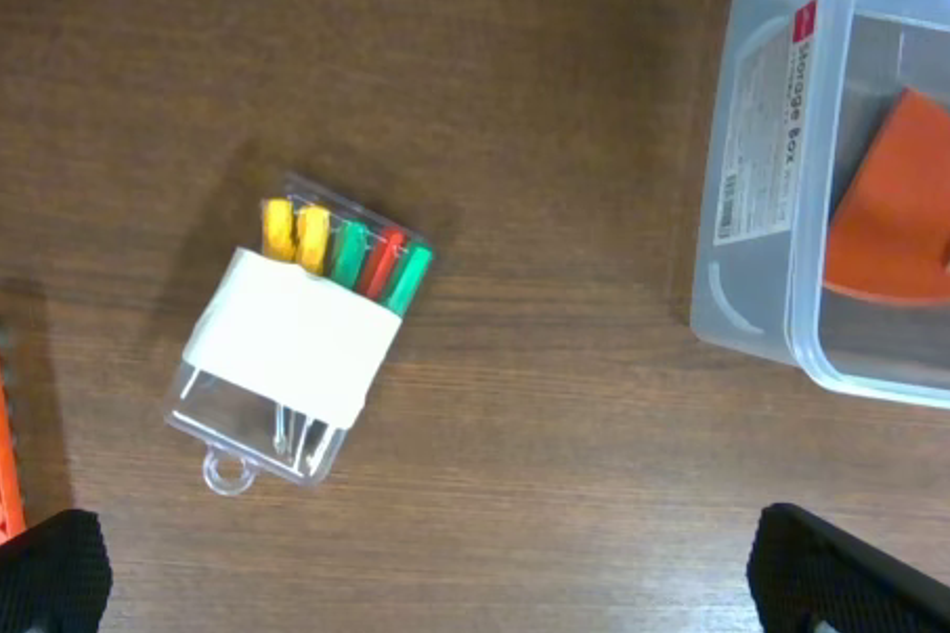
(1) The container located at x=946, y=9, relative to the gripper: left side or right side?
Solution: Right.
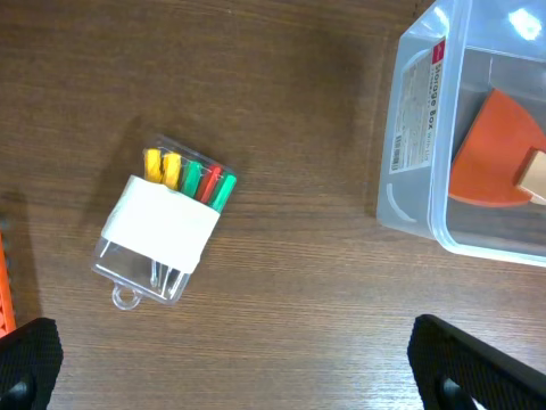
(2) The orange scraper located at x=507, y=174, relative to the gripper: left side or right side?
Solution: Right.
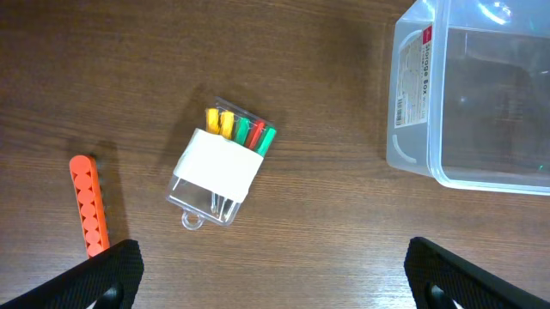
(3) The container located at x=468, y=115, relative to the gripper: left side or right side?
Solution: Right.
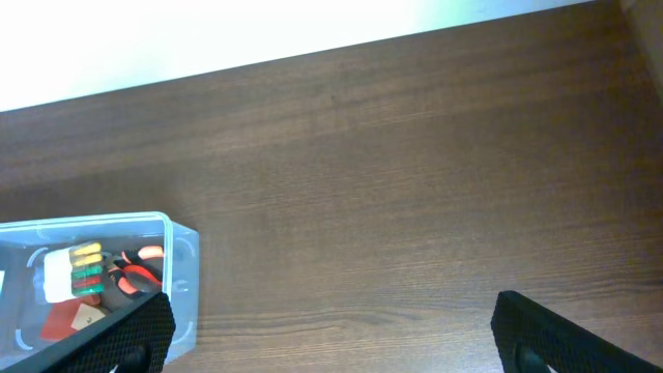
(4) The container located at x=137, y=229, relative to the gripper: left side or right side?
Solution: Left.
